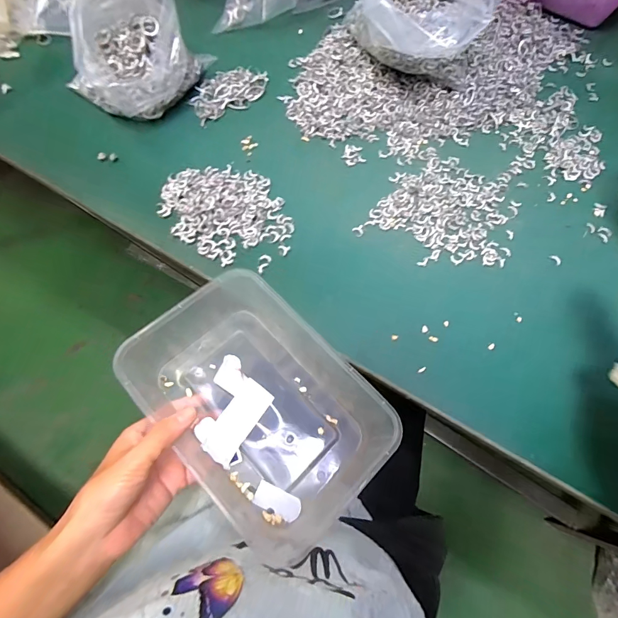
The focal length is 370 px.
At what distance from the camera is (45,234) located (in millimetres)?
1336

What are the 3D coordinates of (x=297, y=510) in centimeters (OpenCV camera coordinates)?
(-1.0, 17.0, 31.8)

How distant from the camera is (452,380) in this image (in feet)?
1.239

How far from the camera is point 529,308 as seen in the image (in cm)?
40.2

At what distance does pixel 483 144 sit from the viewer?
0.482 meters

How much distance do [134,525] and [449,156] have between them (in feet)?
1.692

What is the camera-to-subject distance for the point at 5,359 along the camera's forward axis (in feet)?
3.931

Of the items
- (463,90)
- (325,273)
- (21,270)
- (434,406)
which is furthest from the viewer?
(21,270)

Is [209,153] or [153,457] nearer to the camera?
[153,457]

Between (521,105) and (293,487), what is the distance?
55.0 cm

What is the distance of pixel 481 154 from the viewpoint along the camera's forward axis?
1.566ft

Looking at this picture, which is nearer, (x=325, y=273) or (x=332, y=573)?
(x=332, y=573)

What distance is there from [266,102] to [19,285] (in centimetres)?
123.9

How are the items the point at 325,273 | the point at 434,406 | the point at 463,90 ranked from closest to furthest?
1. the point at 434,406
2. the point at 325,273
3. the point at 463,90

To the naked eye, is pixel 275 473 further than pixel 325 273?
No

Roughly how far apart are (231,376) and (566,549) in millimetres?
1045

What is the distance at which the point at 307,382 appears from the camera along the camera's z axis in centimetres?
36.7

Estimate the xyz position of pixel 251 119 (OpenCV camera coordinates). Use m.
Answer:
(-0.080, -0.263, 0.513)

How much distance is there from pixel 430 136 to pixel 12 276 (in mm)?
1447

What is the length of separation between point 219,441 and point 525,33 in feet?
2.159

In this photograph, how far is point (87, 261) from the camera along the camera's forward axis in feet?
4.360

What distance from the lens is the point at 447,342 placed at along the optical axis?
1.285 feet

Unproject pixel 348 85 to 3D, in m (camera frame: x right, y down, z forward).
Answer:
(0.055, -0.310, 0.511)
